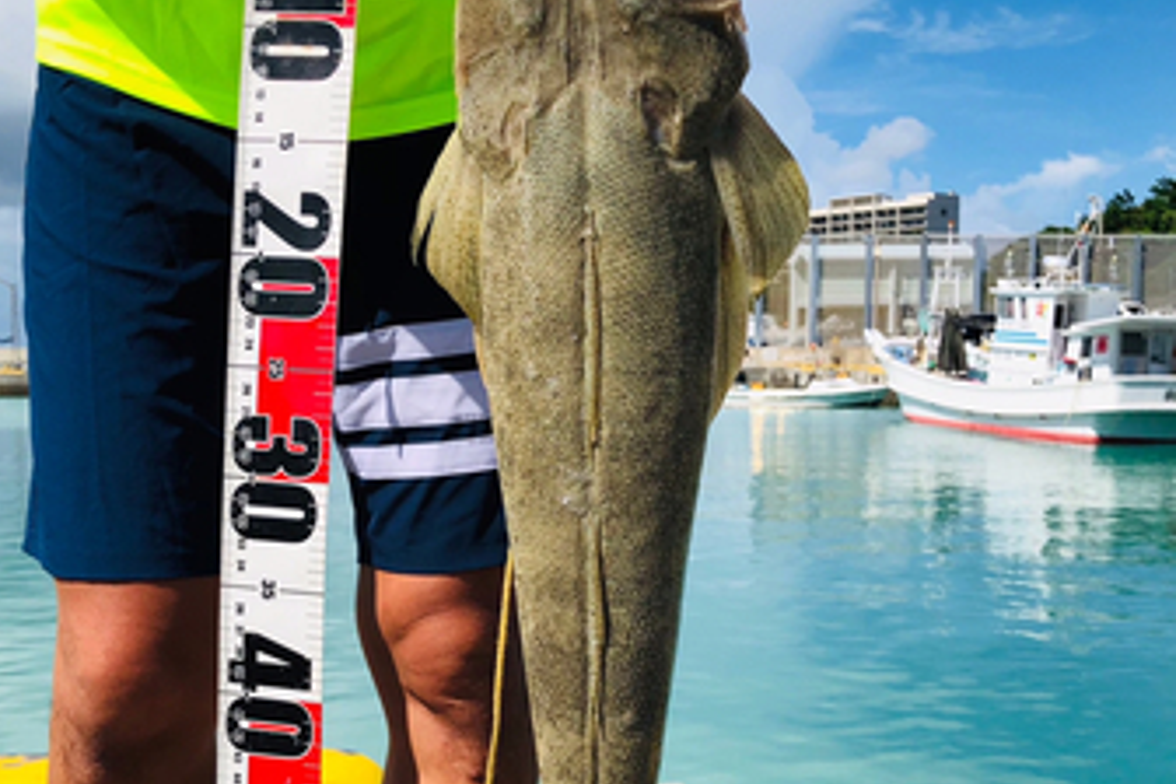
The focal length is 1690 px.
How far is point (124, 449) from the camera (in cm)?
106.0
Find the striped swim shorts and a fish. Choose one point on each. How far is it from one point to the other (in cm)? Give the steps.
Striped swim shorts: pixel (176, 351), depth ≈ 106.3 cm
Fish: pixel (603, 302), depth ≈ 81.6 cm
Difference in the image plane ≈ 25.7 cm
Depth difference = 106.3 - 81.6 = 24.7 cm
Total distance = sqrt(difference in the image plane^2 + depth difference^2) = sqrt(25.7^2 + 24.7^2) = 35.6 cm
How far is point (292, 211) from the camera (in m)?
0.941
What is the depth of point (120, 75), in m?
1.039
